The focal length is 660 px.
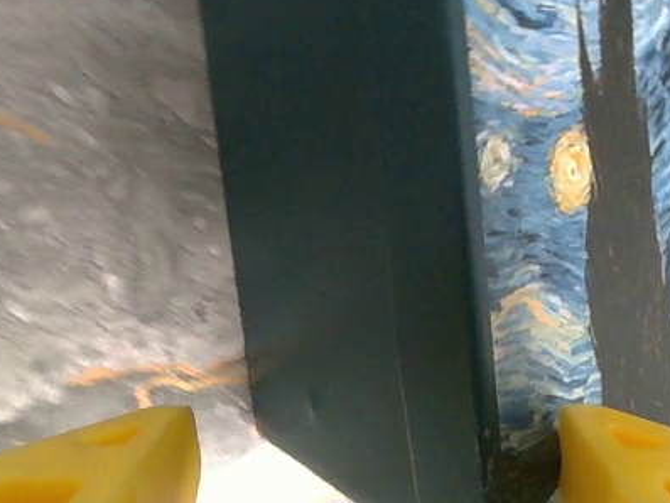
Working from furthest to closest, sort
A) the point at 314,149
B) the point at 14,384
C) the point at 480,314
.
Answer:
the point at 14,384
the point at 314,149
the point at 480,314

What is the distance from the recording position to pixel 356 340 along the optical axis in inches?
3.88

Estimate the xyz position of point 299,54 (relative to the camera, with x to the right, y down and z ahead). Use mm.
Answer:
(-5, -28, 91)

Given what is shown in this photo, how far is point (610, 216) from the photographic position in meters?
0.084

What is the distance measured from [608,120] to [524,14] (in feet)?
0.068

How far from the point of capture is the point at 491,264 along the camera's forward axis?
72 millimetres

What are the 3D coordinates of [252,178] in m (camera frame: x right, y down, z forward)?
(-0.015, -0.013, 0.118)

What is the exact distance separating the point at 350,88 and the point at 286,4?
0.020 meters

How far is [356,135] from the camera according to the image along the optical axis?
8.3 cm

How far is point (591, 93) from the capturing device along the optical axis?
0.077 m

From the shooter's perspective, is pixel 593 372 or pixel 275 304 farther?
pixel 275 304

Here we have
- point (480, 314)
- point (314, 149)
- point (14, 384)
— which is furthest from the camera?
point (14, 384)

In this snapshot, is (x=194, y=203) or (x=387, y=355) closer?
(x=387, y=355)

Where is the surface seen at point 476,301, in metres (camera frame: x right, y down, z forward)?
(0.015, 0.005, 0.072)

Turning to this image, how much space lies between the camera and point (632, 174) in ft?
0.282

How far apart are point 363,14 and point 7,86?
73 mm

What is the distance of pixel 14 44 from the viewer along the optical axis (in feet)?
0.372

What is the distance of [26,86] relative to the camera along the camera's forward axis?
4.55 inches

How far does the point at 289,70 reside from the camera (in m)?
0.095

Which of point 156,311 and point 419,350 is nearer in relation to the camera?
point 419,350

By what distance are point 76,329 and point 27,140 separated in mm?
36

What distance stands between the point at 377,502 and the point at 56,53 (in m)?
0.094

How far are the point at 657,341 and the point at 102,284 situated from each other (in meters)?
0.097
